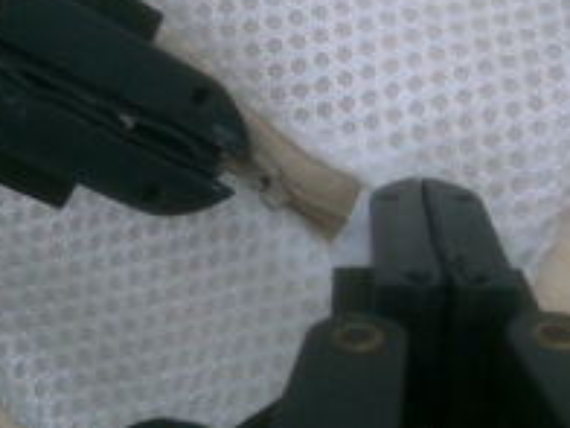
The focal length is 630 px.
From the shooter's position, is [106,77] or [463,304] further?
[106,77]

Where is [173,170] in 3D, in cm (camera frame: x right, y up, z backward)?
(-1.6, 0.6, -9.3)

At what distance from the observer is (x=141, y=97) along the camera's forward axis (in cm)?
8.9

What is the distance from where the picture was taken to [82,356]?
120 millimetres

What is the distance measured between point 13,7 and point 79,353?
6.4cm

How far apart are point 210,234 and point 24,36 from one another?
0.152 feet

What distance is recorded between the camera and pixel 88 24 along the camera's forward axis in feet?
0.277

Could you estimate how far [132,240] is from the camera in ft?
0.390

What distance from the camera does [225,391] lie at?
4.17 inches

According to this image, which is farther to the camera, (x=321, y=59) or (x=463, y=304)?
(x=321, y=59)

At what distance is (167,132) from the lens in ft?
0.306

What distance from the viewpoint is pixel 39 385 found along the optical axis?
0.398ft

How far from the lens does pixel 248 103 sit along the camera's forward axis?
0.116m

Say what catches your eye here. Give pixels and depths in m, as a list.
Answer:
- zipper [309,193]: 0.111 m

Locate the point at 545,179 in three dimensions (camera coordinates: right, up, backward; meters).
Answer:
(0.044, 0.006, -0.102)

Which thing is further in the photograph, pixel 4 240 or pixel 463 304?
pixel 4 240

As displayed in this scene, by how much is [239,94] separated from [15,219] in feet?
0.159

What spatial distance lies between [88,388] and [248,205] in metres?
0.044
